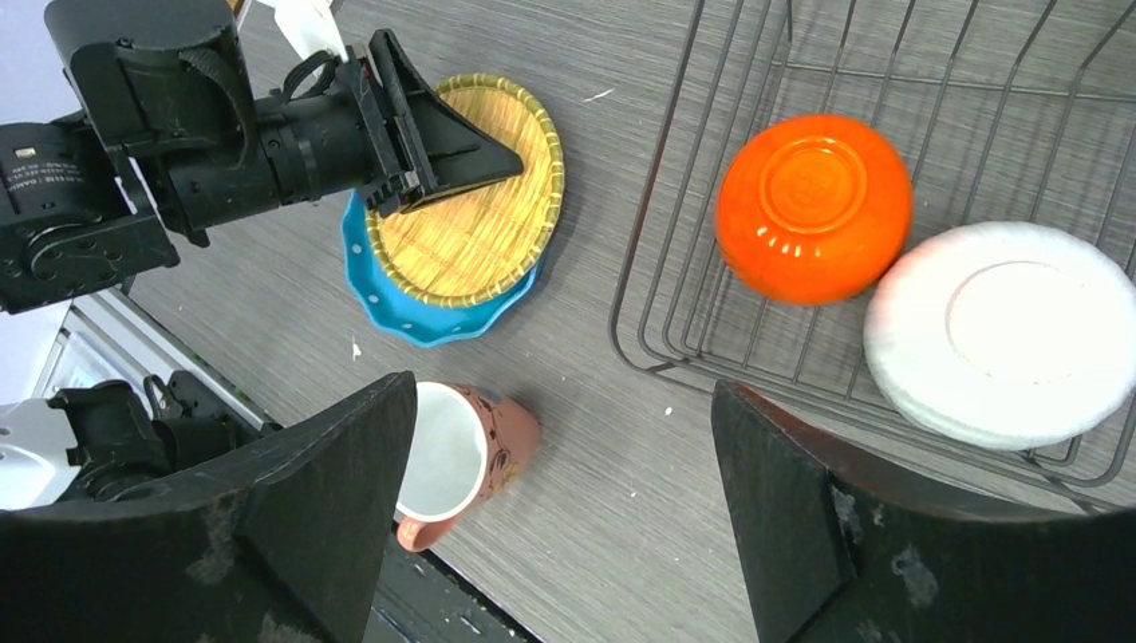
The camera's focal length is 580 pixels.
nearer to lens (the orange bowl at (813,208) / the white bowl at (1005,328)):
the white bowl
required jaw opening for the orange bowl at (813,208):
10.2 centimetres
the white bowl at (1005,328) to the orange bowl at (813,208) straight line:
10.0 centimetres
